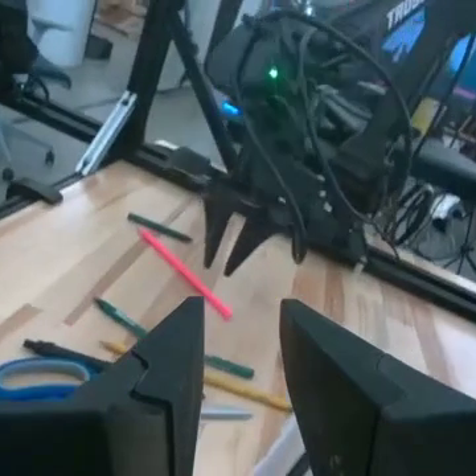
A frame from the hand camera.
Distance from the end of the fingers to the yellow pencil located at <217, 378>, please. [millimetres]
280

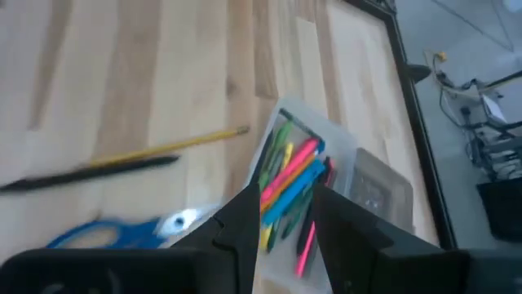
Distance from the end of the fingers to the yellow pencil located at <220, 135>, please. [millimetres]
221

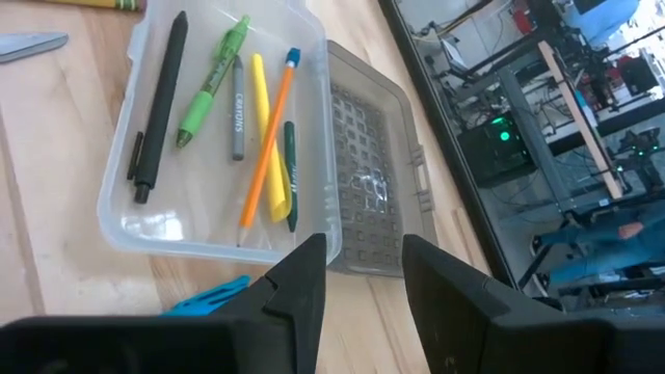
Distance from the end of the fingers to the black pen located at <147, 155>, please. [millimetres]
139

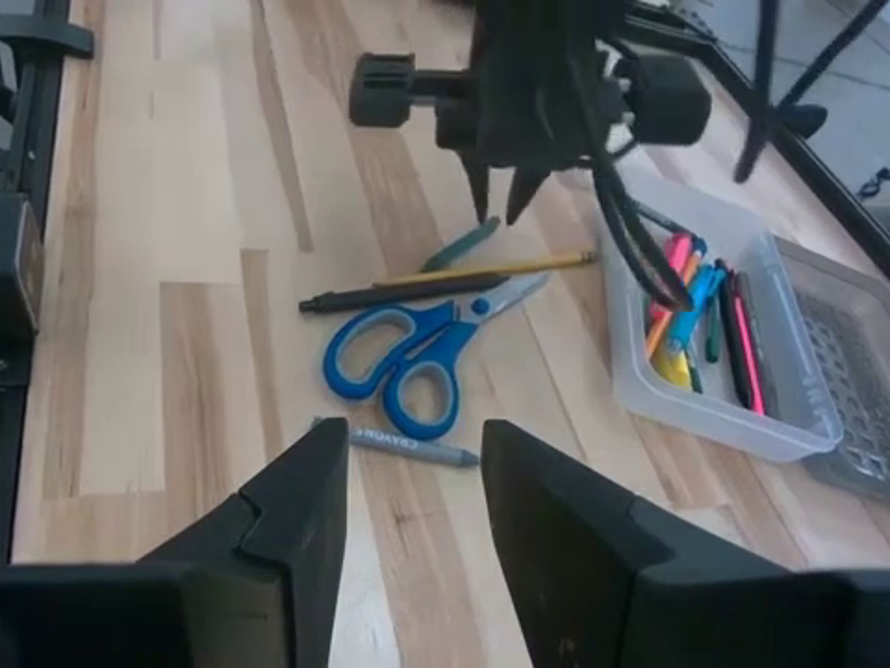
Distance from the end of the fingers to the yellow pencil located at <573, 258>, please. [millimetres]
354

